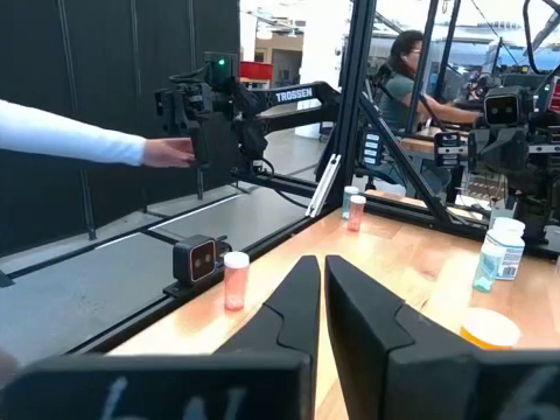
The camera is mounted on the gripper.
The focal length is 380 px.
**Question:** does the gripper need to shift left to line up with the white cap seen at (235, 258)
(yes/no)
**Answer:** Yes

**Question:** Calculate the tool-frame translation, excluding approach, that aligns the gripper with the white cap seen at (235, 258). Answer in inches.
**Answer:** The in-plane displacement from the gripper axis to the white cap seen at (235, 258) amounts to 2.9 in left and 5.4 in down.

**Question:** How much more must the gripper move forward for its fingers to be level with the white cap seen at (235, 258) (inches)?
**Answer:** The gripper's remaining advance to be level with the white cap seen at (235, 258) is 10.4 in.

